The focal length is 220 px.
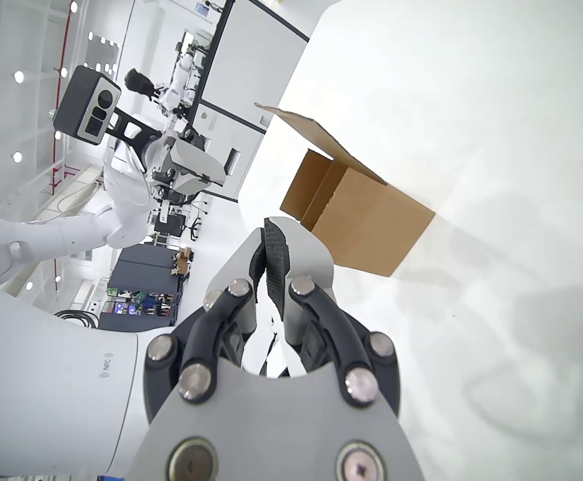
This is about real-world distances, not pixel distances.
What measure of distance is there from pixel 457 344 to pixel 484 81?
0.779 feet

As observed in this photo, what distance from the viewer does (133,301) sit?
4616 mm

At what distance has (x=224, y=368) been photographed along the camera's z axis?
5.9 centimetres

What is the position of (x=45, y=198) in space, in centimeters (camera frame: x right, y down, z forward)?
(-607.7, -101.5, 482.3)

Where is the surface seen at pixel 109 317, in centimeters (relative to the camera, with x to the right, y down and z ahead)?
(-381.3, 162.4, 436.3)

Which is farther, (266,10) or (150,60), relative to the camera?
(150,60)

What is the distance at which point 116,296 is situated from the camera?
4.568m

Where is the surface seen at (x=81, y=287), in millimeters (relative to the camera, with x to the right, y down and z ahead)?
(-5441, 1225, 5290)

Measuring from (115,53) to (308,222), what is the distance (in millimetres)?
7652

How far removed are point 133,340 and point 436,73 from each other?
57.8cm

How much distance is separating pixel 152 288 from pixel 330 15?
18.274 feet

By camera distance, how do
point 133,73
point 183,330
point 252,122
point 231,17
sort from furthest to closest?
point 133,73
point 252,122
point 231,17
point 183,330

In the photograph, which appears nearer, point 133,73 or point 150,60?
point 133,73

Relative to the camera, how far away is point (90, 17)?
410.5 cm

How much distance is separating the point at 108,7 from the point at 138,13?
675 mm

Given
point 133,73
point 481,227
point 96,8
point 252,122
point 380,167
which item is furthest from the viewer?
point 96,8

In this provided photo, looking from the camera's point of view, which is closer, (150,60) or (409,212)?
(409,212)

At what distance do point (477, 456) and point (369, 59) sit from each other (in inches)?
19.40

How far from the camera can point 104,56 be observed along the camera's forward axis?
15.178ft

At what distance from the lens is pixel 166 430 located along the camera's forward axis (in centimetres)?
4.8

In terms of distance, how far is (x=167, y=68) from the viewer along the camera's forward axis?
200.81 inches

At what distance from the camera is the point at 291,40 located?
0.760m

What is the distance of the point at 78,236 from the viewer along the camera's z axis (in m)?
0.430
